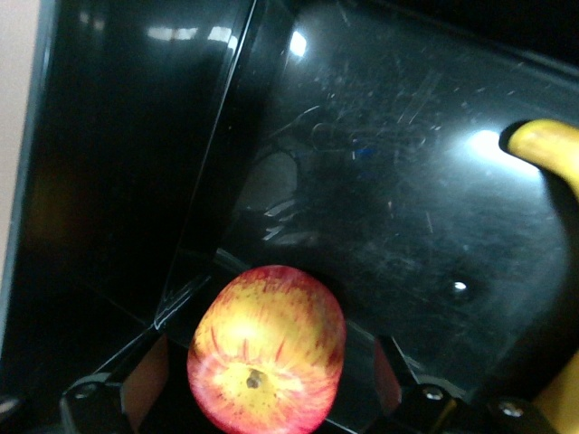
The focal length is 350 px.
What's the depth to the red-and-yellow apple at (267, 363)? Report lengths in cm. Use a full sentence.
The red-and-yellow apple at (267, 363) has a depth from the camera of 13.3 cm.

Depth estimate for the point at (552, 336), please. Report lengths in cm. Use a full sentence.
The point at (552, 336) appears at a camera distance of 17.2 cm.

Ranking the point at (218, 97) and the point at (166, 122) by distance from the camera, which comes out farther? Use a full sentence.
In terms of distance to the camera, between the point at (218, 97) and the point at (166, 122) the larger belongs to the point at (218, 97).

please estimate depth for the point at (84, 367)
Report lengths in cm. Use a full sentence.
From the viewpoint of this photo, the point at (84, 367) is 17.2 cm away.

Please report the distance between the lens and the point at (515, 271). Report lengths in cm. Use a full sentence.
The range from the camera to the point at (515, 271) is 16.9 cm.

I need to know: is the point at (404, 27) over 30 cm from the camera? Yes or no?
No

